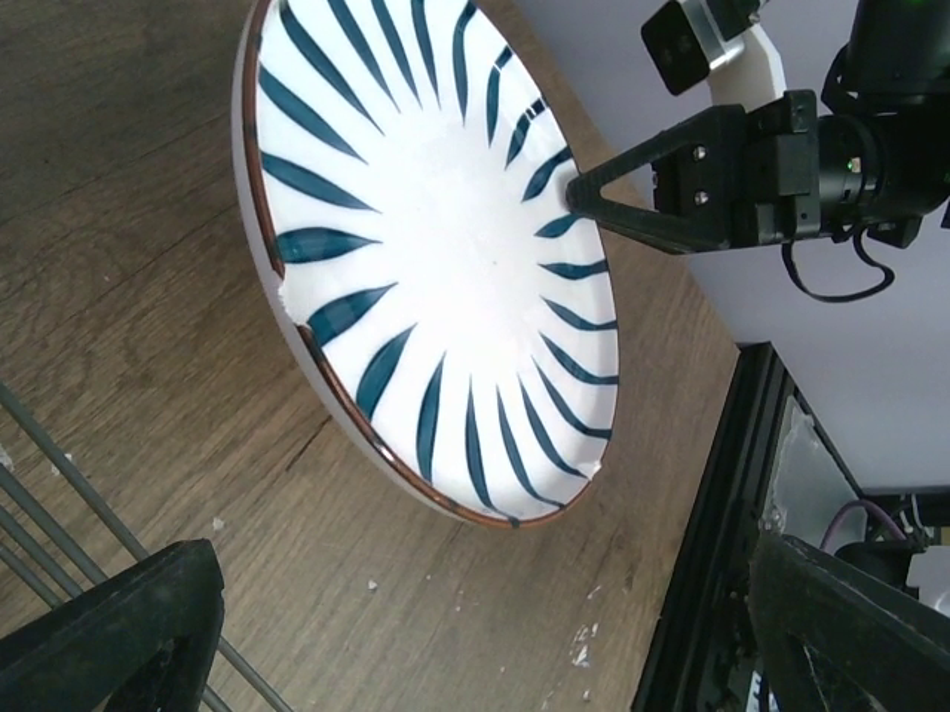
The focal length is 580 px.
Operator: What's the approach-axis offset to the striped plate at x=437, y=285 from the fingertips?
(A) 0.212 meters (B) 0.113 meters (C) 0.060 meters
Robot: (B)
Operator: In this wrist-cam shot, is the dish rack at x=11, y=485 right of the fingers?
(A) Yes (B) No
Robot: (B)
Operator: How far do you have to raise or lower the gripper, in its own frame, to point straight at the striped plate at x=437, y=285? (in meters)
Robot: 0.013 meters up.
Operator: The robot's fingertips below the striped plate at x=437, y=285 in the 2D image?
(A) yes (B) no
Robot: (A)
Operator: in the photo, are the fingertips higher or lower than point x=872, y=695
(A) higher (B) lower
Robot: (A)
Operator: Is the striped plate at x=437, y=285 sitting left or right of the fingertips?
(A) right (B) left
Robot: (B)
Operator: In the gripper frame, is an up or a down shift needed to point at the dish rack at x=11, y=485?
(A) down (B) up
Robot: (A)
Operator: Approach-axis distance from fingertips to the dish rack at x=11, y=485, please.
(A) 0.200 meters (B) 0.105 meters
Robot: (B)
